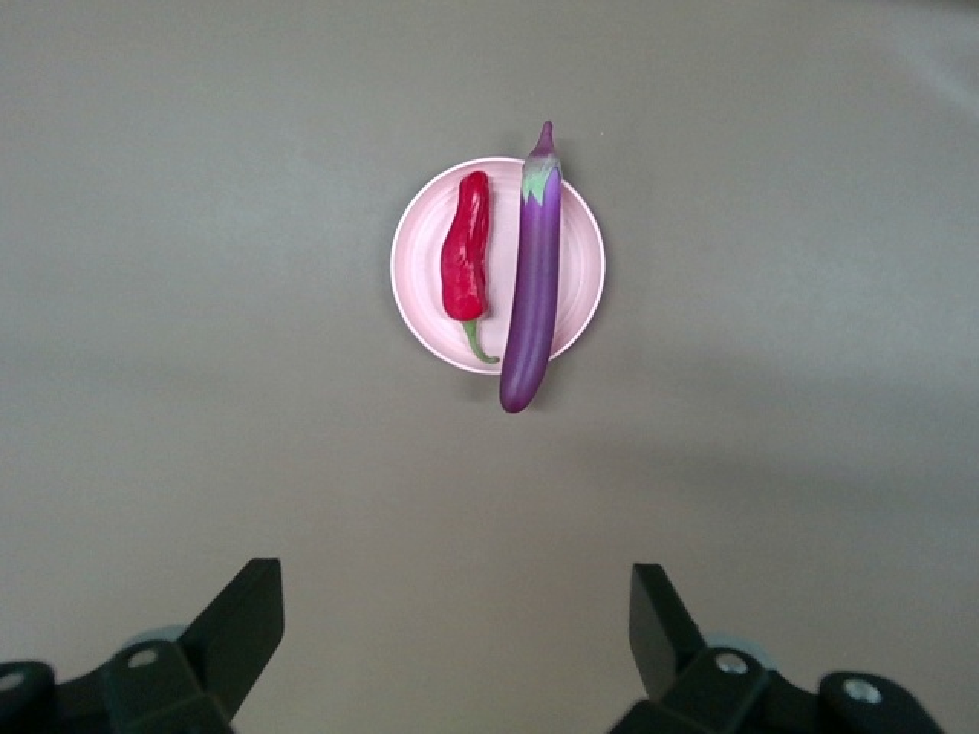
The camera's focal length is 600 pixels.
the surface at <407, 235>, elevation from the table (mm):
19
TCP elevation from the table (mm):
428
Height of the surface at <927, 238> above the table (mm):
0
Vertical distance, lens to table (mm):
581
